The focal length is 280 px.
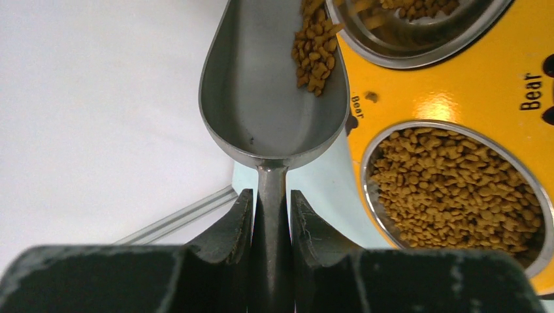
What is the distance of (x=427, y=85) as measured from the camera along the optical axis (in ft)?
0.616

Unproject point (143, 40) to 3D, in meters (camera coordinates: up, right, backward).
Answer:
(0.134, -0.155, -0.319)

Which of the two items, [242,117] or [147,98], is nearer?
[242,117]

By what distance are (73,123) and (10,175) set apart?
0.099 m

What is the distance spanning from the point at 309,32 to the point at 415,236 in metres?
0.202

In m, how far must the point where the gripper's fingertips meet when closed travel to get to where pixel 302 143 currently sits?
0.032

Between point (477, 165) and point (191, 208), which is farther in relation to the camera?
point (191, 208)

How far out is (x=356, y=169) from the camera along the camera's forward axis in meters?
0.271

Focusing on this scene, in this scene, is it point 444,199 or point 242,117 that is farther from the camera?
point 444,199

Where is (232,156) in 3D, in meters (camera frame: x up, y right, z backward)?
(0.000, -0.023, -0.140)

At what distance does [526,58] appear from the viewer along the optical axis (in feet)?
0.471

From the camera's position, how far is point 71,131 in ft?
1.138

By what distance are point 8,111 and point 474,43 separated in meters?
0.414

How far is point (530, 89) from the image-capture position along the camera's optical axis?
14.7 centimetres

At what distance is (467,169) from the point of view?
0.187m

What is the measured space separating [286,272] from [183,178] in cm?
50.6

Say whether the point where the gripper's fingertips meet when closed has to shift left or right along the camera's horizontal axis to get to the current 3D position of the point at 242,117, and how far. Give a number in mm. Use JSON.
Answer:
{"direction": "left", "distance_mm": 20}

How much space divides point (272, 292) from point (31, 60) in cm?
32.6

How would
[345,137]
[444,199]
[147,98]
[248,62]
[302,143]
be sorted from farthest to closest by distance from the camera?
[147,98], [345,137], [444,199], [248,62], [302,143]

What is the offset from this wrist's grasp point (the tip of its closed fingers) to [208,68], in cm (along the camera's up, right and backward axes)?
(7.0, -3.9, -1.0)

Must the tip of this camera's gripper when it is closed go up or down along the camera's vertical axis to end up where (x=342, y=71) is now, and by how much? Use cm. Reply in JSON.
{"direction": "up", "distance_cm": 6.7}

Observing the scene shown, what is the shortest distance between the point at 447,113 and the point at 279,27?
0.124 meters

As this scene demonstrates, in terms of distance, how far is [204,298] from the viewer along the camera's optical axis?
4.3 cm

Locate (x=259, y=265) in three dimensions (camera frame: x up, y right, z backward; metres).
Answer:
(-0.037, -0.007, -0.096)

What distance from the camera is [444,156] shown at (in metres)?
0.198

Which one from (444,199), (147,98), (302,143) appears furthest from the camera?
(147,98)

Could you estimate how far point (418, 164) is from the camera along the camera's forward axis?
0.219 meters
